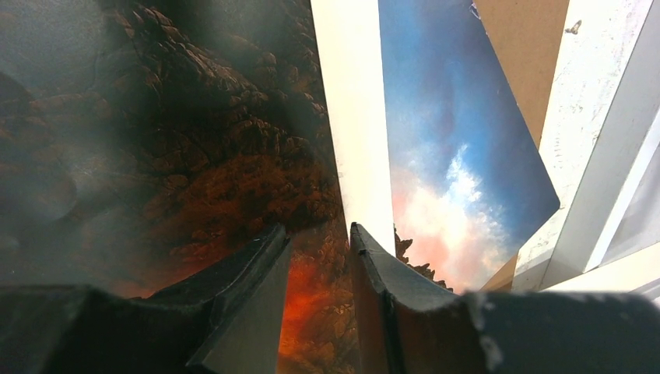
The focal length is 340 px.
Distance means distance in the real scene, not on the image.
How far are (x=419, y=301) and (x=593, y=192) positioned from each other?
241 millimetres

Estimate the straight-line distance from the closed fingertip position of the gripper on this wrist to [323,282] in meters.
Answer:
0.04

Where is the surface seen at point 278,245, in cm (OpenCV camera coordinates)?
(-1.8, 2.0, 12.5)

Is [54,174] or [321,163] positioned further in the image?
[321,163]

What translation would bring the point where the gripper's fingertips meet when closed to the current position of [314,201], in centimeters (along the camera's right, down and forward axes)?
(-0.1, -1.2, 0.3)

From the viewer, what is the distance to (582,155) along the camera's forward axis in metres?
0.23

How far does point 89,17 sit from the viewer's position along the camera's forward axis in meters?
0.09

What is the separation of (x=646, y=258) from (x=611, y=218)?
3.24 inches

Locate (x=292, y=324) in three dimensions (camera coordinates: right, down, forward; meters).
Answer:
(-0.019, 0.072, 0.182)

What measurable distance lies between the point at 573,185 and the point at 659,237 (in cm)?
21.6

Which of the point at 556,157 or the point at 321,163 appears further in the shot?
the point at 556,157

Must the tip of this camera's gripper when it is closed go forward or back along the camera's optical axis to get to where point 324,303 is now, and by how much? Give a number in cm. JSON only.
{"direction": "forward", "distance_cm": 3.5}

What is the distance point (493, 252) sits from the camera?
0.760 feet

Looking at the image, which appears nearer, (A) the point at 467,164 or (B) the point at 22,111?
(B) the point at 22,111

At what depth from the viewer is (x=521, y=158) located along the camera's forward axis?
0.20 m

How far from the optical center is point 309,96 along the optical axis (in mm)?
130

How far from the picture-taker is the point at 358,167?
0.15 metres

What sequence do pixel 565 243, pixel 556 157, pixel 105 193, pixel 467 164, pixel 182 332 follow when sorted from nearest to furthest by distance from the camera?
pixel 182 332
pixel 105 193
pixel 467 164
pixel 556 157
pixel 565 243

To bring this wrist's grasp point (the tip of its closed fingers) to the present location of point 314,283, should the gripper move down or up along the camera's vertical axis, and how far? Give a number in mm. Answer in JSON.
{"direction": "down", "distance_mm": 31}

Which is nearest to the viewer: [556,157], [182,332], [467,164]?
[182,332]

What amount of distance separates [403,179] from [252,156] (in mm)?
77

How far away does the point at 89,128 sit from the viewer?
0.11 meters

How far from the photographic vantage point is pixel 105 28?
0.317 feet

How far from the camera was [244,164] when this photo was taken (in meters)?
0.13

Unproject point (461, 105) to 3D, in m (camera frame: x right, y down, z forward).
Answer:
(0.064, -0.041, 0.162)

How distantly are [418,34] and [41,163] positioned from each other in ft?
0.47

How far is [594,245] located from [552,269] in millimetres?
38
